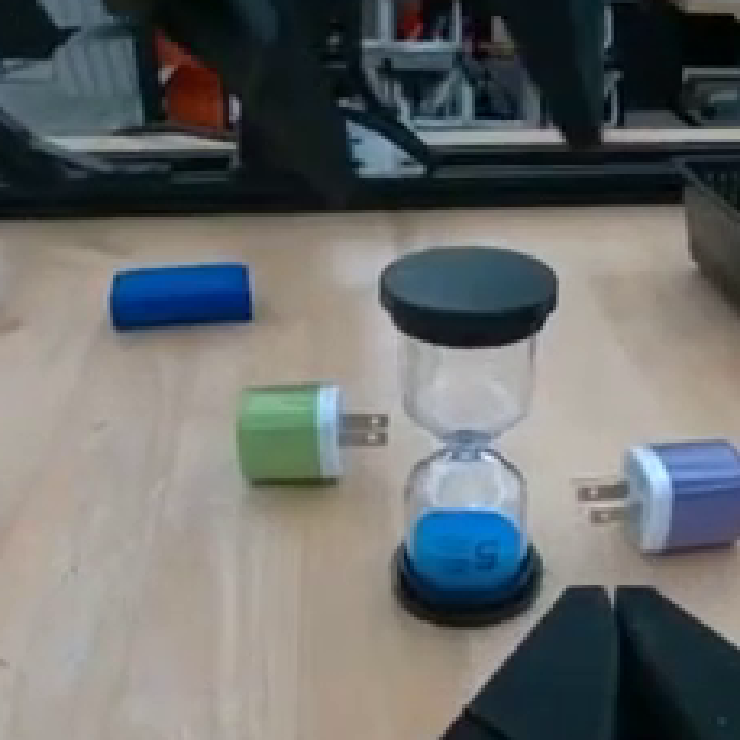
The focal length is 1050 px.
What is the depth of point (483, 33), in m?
2.196
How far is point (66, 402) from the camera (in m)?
0.416
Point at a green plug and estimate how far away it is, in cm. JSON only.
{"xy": [289, 434], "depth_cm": 35.7}
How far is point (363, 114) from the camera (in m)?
0.639
